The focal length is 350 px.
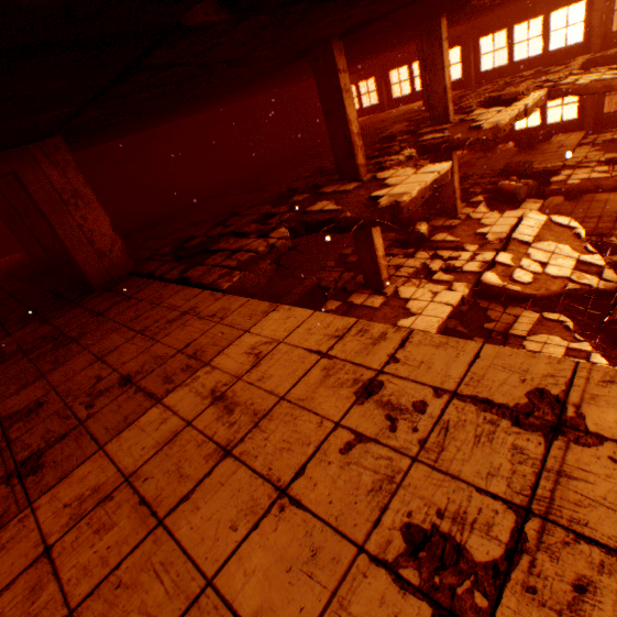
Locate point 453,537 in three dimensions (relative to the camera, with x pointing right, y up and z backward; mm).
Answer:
(666, -1053, -1609)

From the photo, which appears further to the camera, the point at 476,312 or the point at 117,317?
the point at 476,312

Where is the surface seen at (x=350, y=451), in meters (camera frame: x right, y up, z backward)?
(0.26, -0.88, -2.15)

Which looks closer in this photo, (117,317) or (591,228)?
(117,317)

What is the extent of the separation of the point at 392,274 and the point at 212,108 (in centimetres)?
833

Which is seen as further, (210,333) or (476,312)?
(476,312)

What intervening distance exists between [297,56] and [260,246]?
4790 millimetres

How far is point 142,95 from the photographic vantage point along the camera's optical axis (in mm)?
5357

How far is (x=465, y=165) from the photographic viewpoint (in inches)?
695

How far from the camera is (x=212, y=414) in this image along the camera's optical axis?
2815mm

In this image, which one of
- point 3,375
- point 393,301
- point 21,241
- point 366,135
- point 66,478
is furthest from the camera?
point 366,135

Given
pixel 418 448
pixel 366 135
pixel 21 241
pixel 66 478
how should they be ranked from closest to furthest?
pixel 418 448 → pixel 66 478 → pixel 21 241 → pixel 366 135

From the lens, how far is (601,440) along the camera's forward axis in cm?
179

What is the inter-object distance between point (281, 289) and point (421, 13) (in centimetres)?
766

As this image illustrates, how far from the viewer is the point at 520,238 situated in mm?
9958

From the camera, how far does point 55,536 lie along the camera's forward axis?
2.24m

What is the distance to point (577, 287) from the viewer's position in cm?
835

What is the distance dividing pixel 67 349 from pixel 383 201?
17.7ft

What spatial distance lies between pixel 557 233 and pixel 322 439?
1095 centimetres

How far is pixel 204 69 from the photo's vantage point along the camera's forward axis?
16.4 feet

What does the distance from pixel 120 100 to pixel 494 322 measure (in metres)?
12.6

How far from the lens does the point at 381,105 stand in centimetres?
2155

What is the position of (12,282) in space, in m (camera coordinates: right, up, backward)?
(-9.15, 0.80, -10.73)
